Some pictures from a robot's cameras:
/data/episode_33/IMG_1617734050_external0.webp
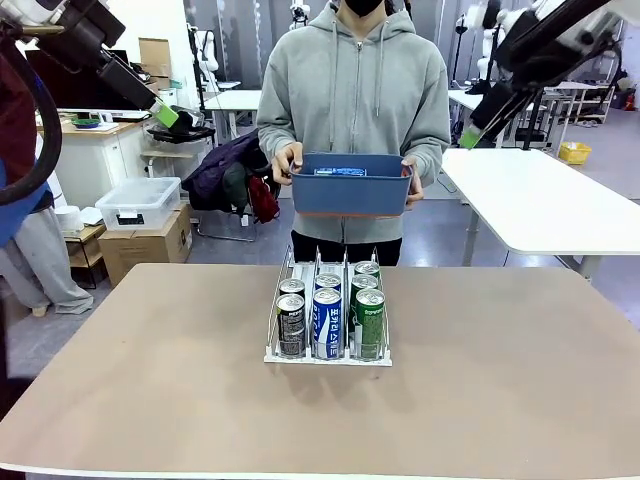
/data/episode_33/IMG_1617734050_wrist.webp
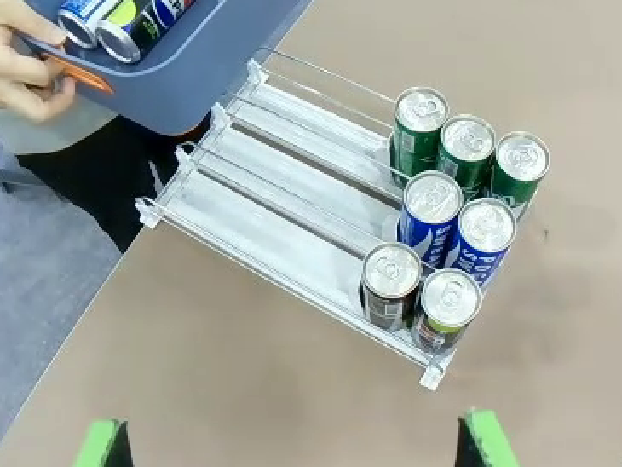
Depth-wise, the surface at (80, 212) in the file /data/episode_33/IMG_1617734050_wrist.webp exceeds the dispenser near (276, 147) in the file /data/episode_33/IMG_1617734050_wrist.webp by 1.010 m.
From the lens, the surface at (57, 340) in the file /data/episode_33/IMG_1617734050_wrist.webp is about 1.567 m away.
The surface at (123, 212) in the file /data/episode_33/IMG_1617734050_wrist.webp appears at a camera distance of 0.990 m.
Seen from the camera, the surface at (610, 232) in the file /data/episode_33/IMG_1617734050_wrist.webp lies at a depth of 0.649 m.
